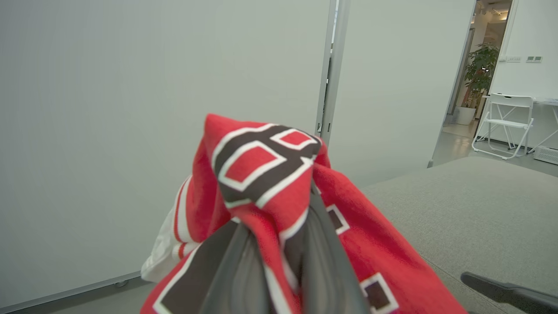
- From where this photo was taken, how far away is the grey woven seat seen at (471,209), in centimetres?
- 56.2cm
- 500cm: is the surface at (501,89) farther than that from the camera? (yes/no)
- No
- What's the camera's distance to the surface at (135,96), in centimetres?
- 51.1cm
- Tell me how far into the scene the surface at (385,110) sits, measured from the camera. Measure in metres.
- 0.977m
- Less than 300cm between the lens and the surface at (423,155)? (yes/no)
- Yes
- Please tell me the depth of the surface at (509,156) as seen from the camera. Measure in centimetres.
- 249.8cm
